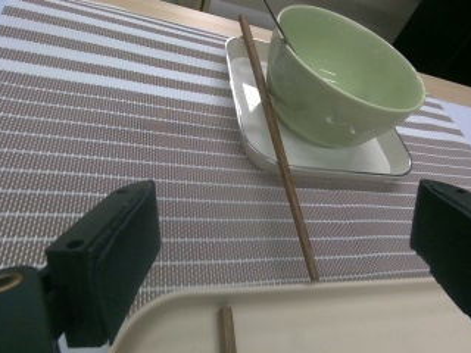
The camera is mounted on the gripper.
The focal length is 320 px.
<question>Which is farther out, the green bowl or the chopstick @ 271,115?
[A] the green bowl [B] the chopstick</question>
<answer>B</answer>
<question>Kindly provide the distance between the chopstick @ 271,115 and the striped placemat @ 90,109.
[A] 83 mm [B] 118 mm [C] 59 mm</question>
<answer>B</answer>
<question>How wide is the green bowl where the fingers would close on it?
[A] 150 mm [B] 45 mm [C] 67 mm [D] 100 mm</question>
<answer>D</answer>
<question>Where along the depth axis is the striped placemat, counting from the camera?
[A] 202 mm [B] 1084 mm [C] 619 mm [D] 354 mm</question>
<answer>A</answer>
